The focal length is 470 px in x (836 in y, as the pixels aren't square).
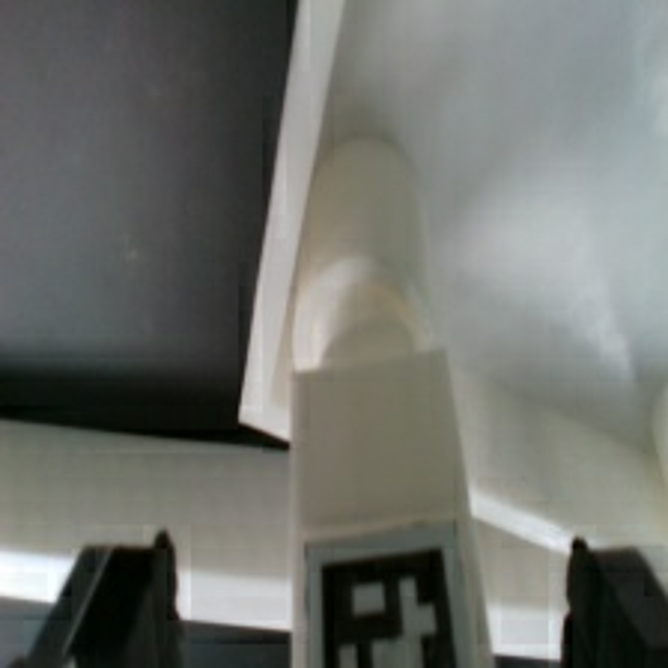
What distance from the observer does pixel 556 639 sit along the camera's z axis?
0.530 feet

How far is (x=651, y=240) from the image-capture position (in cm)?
12.2

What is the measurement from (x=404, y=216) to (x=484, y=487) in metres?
0.06

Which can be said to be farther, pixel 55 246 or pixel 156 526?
pixel 156 526

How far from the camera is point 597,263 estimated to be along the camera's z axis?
0.13 metres

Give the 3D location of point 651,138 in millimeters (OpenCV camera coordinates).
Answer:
(73, -25, 110)

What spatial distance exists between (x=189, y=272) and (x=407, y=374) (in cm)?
8.0

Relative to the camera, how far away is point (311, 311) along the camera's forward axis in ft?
0.34

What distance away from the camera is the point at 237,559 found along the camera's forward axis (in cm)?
16.1

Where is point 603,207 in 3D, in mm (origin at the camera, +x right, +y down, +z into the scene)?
(66, -17, 118)

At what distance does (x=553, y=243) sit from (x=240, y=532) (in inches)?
4.41

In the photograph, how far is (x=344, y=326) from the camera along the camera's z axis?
9.8 cm

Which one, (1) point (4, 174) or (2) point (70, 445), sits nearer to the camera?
(1) point (4, 174)

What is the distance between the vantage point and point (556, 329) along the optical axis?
136 mm

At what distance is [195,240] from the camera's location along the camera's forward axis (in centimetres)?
13.6

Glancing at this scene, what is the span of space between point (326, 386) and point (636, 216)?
0.09 meters

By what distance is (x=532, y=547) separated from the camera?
0.17 meters

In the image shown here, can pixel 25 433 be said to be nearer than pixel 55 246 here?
No

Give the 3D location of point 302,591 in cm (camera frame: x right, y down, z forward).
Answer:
(-0.6, 2.4, 7.7)

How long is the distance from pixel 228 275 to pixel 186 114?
3.1 centimetres

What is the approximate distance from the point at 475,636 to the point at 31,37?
0.12 metres

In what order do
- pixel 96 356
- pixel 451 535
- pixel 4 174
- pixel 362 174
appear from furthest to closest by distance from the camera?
pixel 96 356 > pixel 4 174 > pixel 362 174 > pixel 451 535

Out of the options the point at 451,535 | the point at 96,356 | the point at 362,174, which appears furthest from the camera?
the point at 96,356
